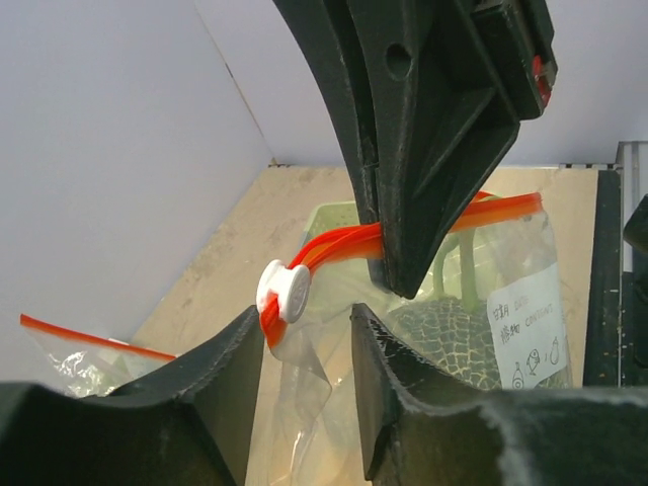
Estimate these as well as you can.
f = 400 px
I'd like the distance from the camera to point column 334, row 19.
12.0cm
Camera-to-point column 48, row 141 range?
59.4cm
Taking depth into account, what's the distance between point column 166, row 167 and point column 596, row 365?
76.0cm
